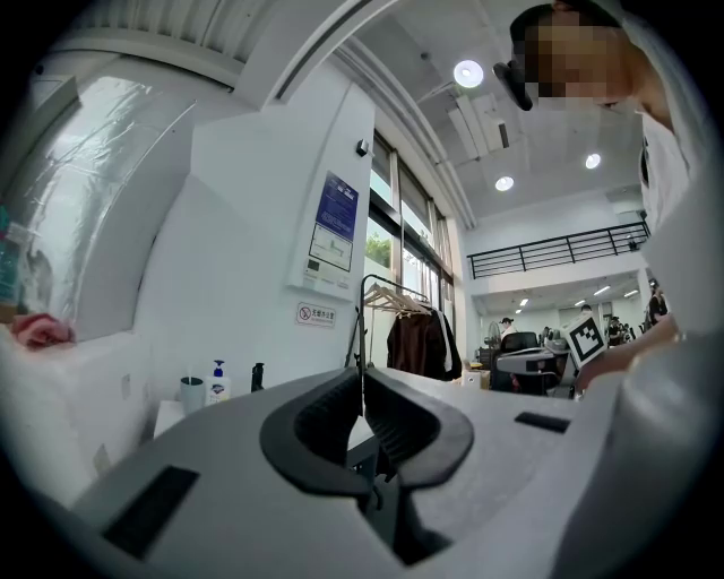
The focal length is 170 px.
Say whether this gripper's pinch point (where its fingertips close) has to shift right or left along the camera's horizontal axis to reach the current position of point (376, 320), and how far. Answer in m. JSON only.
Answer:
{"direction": "right", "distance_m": 0.146}

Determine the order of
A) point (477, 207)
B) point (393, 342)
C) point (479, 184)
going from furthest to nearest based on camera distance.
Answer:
point (477, 207), point (479, 184), point (393, 342)

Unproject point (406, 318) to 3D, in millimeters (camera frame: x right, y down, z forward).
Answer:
(452, 312, 1616)

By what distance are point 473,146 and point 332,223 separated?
4894 millimetres

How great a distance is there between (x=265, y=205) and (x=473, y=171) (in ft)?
19.057

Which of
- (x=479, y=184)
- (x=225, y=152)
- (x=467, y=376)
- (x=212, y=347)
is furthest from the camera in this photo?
(x=479, y=184)

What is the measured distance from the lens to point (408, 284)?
8.078 feet

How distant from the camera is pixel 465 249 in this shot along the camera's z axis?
210.57 inches

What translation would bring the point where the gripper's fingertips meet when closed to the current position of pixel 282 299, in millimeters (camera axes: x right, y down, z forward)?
(-387, 8, 675)

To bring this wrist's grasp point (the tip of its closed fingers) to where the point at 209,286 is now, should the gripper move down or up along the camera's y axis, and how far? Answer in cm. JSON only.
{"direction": "up", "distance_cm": 5.3}

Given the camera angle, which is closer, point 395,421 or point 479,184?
point 395,421

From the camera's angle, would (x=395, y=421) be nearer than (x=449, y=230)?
Yes

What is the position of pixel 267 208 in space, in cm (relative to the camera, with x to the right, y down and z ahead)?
(-47.3, -39.8, 76.3)

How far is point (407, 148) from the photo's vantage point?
9.813ft

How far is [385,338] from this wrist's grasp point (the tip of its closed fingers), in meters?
1.740

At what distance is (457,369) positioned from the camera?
132.4 centimetres

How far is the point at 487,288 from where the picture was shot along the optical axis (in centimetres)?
467.3

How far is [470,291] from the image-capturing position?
15.497 feet

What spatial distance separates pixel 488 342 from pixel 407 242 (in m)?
2.846

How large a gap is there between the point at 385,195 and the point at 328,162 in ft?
5.438

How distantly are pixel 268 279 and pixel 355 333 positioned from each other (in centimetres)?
59.5

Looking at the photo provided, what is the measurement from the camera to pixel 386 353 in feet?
5.748

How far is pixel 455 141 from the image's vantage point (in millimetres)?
3253

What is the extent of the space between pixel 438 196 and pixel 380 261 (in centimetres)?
358.0

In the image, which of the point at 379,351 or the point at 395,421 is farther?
the point at 379,351

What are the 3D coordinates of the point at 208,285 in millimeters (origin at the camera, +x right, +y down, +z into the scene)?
(-606, -4, 550)

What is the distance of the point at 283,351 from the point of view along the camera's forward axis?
0.750 meters
